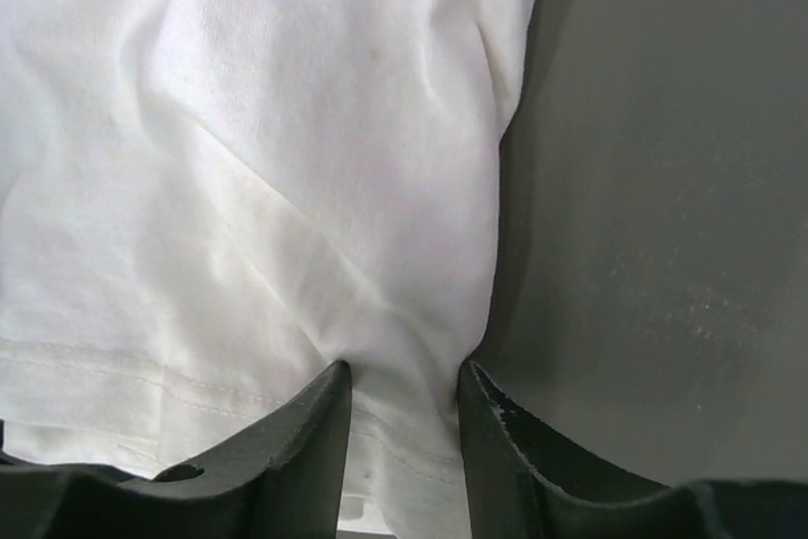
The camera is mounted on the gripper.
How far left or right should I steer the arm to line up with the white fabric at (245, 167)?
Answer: left by 1.6 in
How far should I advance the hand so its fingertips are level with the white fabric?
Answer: around 1.2 in
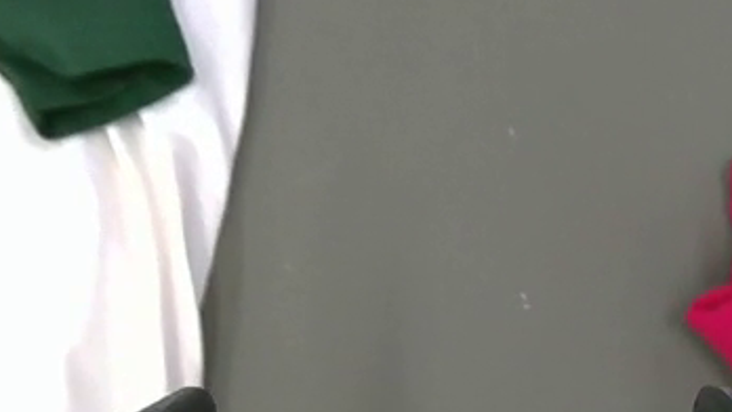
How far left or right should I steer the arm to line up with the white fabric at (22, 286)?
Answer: left by 7.5 in
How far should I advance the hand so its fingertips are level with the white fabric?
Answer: around 5.8 in
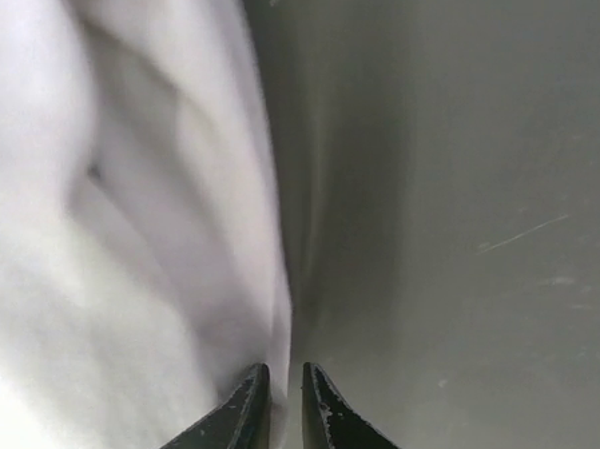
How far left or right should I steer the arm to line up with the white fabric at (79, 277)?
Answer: left by 2.3 in
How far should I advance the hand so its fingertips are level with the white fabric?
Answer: around 0.7 in
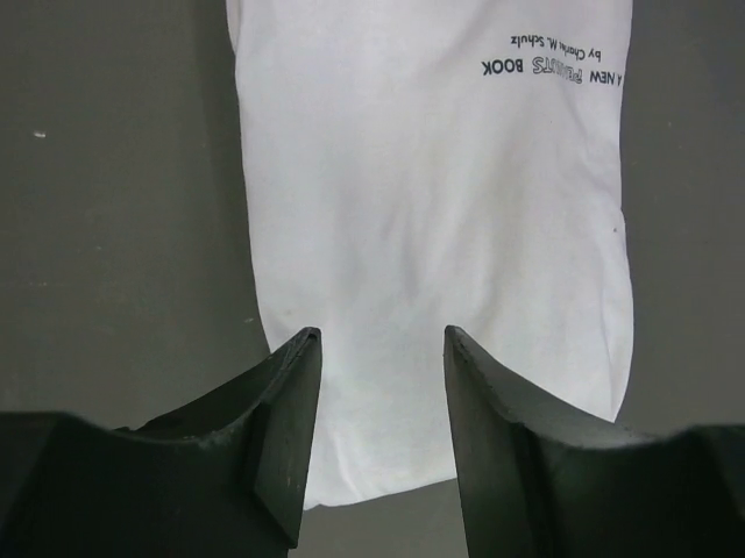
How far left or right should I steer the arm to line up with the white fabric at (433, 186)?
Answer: right by 0.9 in
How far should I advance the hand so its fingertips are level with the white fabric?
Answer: around 3.1 in
